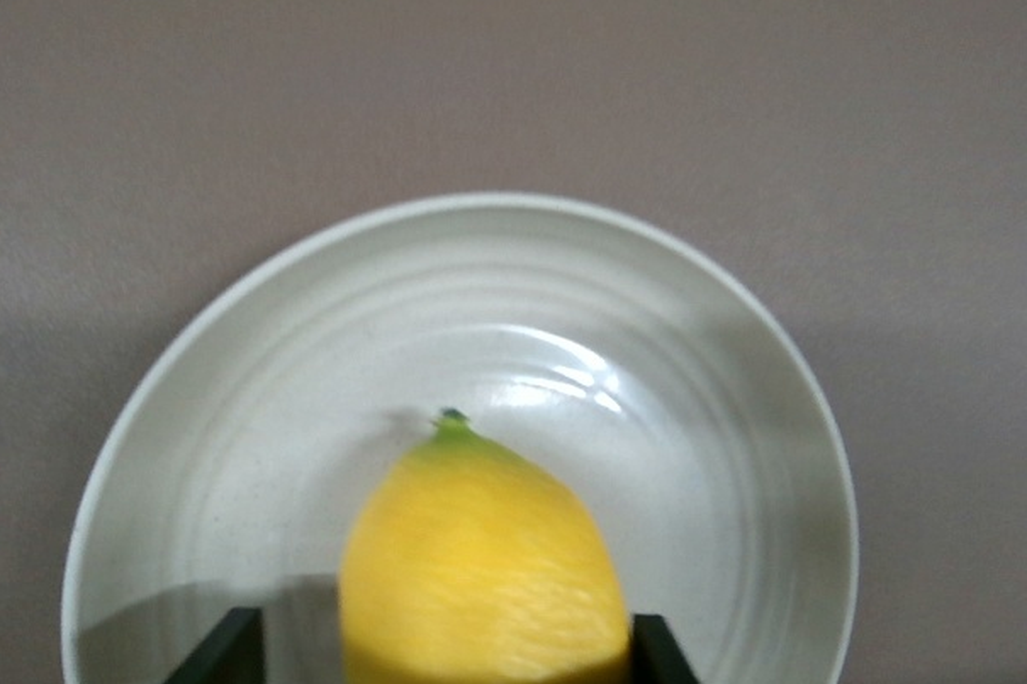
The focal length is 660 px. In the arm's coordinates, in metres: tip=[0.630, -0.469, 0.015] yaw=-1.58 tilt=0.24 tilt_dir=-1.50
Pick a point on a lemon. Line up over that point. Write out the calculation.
Lemon: pixel (484, 579)
Where the gripper would land: (447, 648)
Gap right in the picture: about 0.001 m
Gap up in the picture: about 0.031 m
Picture right, in the arm's axes = (cos(yaw), sin(yaw)) = (cos(-1.58), sin(-1.58)) = (-0.009, -1.000)
Picture up, in the arm's axes = (-sin(yaw), cos(yaw)) = (1.000, -0.009)
Move = gap right * picture right + gap up * picture up = 0.001 * (-0.009, -1.000) + 0.031 * (1.000, -0.009) = (0.031, -0.001) m
New position = tip + move = (0.630, -0.469) + (0.031, -0.001) = (0.661, -0.470) m
Distance to move = sqrt(0.031^2 + (-0.001)^2) = 0.031 m
Lined up to begin with (within 0.02 m)? 0.031 >= 0.02, so no
